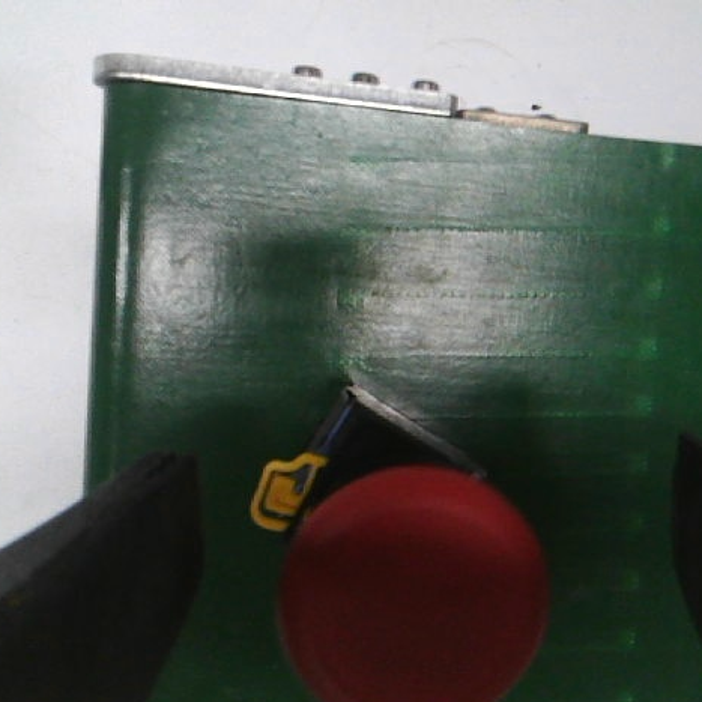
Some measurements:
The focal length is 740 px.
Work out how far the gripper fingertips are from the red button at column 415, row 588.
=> That's about 1.3 centimeters.
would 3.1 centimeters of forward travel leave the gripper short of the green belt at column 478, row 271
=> yes
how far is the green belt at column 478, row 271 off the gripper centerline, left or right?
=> Just about 1.2 centimeters to the right.
